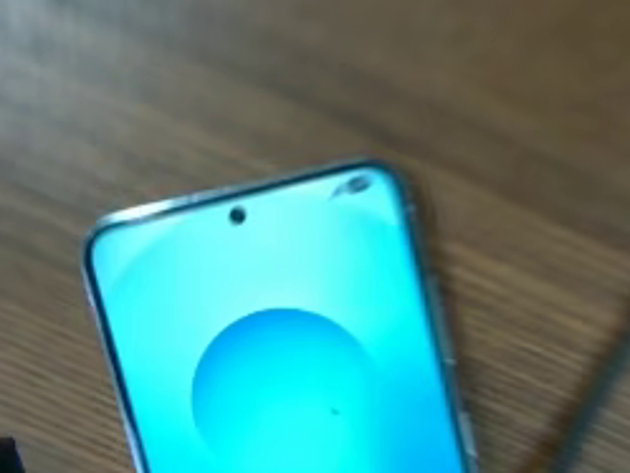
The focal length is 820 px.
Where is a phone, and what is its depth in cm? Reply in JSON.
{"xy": [259, 282], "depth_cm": 17.4}
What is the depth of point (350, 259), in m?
0.172
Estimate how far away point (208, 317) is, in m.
0.174
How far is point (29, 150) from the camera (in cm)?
17.8
